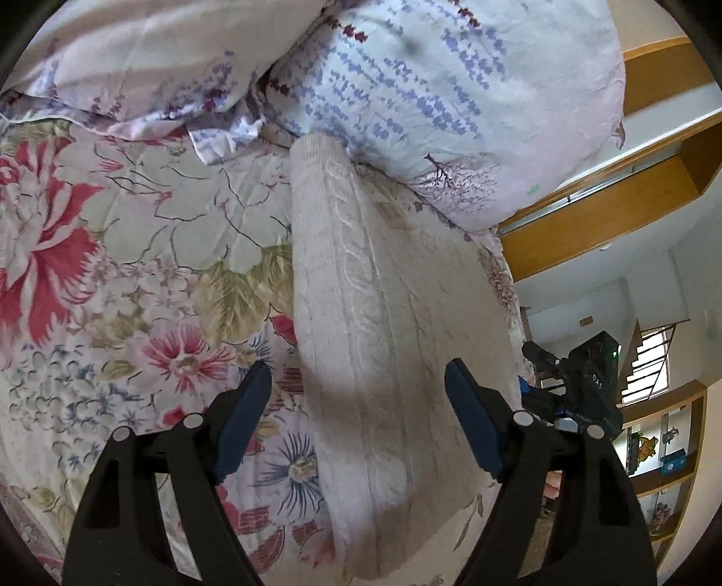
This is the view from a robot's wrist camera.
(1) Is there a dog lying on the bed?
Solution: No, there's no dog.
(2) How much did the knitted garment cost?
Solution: Can't tell from the photo.
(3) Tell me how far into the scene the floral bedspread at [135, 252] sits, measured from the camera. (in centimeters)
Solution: 9.4
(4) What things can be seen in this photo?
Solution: Pillows, a flowery bedspread, a pale knit garment, gripper fingers, shelves, a stair railing and a second black device.
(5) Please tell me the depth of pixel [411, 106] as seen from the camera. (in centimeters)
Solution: 18.0
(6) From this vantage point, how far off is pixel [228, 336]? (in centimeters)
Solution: 11.9
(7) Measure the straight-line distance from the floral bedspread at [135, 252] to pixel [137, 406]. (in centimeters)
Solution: 6.8
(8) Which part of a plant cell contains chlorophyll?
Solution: The chloroplasts.
